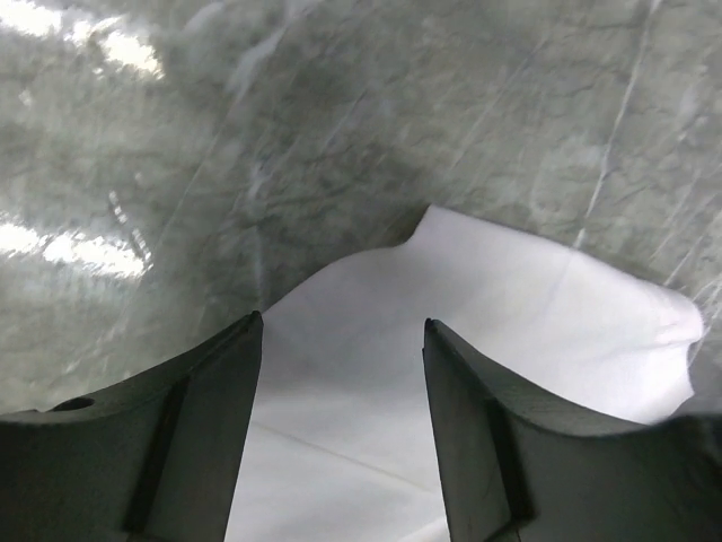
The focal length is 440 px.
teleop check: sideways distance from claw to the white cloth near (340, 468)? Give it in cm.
Left by 0.2 cm.
